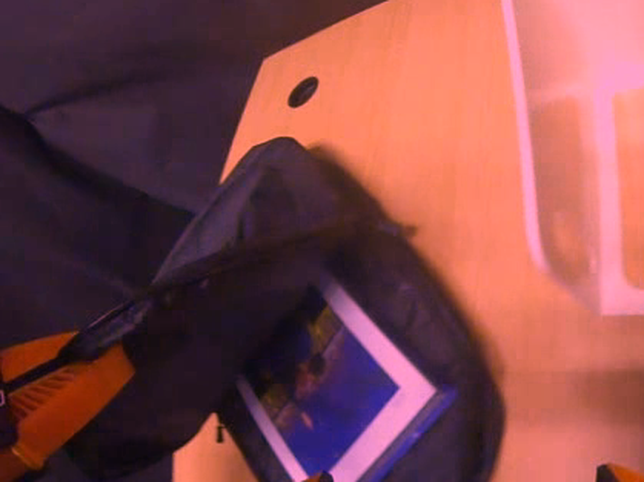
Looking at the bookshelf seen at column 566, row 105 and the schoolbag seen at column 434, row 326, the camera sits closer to the bookshelf.
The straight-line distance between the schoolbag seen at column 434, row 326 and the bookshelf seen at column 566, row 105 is 20.4 cm.
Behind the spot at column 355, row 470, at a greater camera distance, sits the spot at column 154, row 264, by 59.1 cm.
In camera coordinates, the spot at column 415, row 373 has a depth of 32.4 cm.
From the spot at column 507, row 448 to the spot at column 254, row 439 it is 24.2 cm.
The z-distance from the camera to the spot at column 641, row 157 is 29.0 cm.
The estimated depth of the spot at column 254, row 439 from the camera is 43.0 cm.
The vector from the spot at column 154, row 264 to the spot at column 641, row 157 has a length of 85.0 cm.
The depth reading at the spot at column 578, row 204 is 27.1 cm.
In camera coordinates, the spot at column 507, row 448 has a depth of 29.6 cm.
